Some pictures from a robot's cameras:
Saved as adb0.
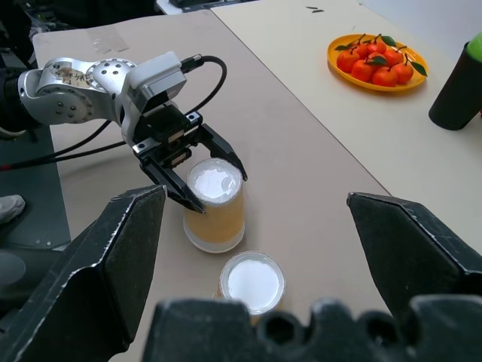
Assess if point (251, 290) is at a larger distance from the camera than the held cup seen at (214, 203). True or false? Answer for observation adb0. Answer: False.
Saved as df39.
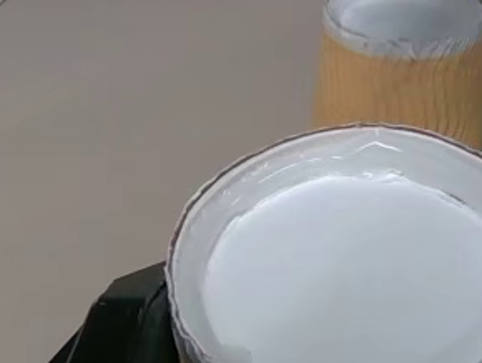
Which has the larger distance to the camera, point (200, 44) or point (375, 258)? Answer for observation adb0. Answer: Point (200, 44).
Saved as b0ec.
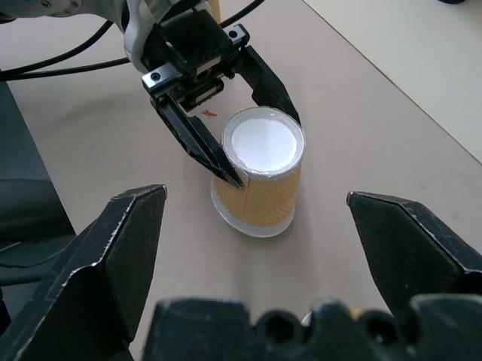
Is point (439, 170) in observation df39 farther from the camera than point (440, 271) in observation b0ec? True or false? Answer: True.
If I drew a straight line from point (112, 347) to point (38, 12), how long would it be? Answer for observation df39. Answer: Roughly 400 mm.
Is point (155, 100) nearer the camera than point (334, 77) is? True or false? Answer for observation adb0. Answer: True.
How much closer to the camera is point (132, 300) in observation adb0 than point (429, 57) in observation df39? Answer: 129 mm.
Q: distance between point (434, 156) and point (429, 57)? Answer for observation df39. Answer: Roughly 111 mm.
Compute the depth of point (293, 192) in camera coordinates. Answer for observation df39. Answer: Roughly 101 mm.
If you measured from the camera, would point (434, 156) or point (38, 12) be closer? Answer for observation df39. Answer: Point (434, 156).
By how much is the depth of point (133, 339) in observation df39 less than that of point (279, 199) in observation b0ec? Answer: 138 mm.
